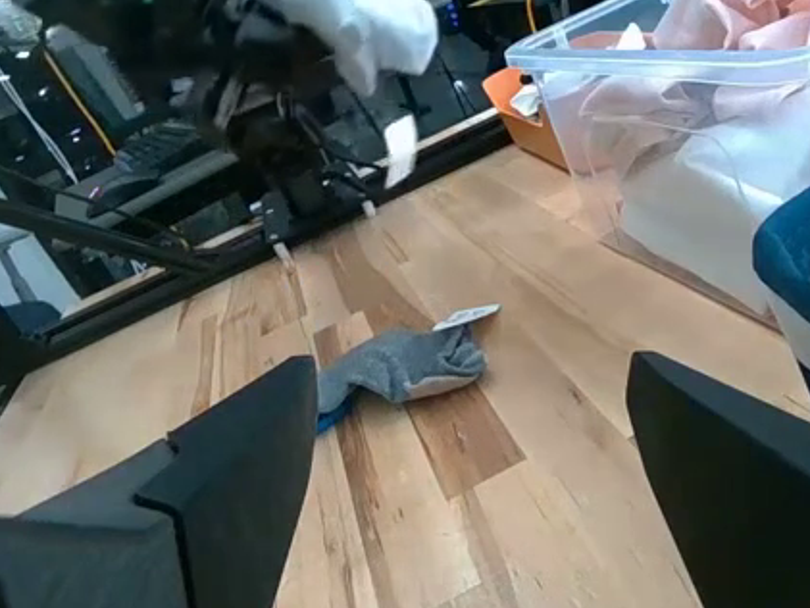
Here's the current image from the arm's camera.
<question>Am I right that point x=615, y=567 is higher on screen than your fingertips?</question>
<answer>Nope.</answer>
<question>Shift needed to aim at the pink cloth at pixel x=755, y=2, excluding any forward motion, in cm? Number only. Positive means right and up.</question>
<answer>[+17.6, +7.3]</answer>
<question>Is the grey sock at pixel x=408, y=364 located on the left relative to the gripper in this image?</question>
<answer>Yep.</answer>
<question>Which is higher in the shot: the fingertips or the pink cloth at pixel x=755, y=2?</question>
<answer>The pink cloth at pixel x=755, y=2.</answer>
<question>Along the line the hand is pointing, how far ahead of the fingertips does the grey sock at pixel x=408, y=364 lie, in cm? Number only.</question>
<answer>25.6</answer>
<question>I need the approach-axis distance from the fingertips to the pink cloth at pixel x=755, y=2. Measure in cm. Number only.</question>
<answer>28.6</answer>
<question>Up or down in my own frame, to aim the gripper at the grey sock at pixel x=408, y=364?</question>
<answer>down</answer>
